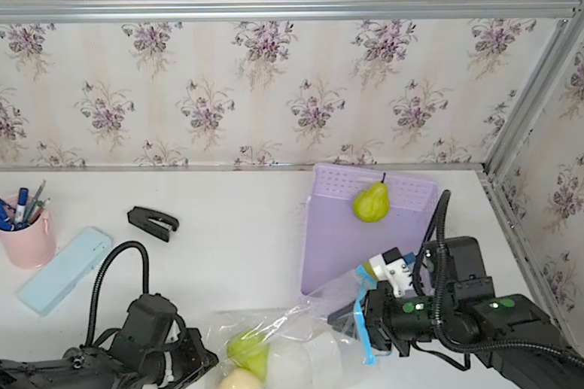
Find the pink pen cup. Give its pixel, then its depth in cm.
(34, 245), 102.8 cm
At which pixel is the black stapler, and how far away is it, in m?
(141, 218), 1.117 m
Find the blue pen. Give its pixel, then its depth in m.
(23, 193), 1.017 m
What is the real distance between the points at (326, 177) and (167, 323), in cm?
54.2
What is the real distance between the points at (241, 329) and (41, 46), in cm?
64.4
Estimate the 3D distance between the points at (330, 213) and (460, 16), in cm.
44.1
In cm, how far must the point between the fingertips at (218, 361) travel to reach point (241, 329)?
6.5
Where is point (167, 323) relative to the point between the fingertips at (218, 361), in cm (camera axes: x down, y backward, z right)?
-9.2, 15.8, -6.9
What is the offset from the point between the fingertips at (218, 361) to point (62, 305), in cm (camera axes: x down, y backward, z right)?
-7.9, -9.4, -28.4
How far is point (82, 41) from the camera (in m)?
1.037
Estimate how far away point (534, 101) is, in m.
1.110
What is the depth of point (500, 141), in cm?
121.6
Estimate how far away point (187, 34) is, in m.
1.033
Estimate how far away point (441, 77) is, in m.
1.115
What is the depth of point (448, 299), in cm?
65.6
